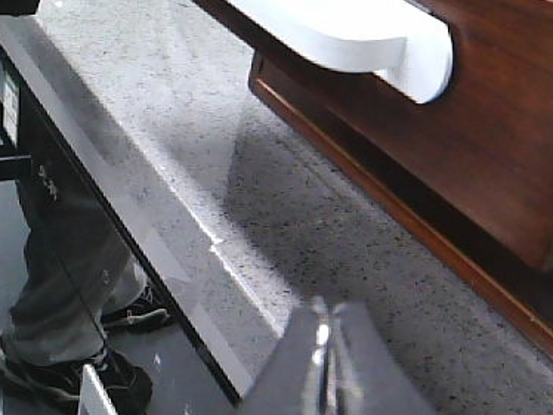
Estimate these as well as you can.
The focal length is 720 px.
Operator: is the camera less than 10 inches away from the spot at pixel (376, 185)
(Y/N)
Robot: N
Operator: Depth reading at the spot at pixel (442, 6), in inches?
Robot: 9.2
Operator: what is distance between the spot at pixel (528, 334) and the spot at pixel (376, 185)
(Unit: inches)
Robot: 5.2
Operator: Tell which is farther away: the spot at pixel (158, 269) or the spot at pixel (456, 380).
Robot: spot at pixel (158, 269)
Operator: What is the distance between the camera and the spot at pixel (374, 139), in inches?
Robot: 11.0
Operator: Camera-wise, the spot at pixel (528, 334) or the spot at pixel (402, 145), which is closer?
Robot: spot at pixel (402, 145)
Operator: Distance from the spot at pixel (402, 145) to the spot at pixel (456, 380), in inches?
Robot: 5.2
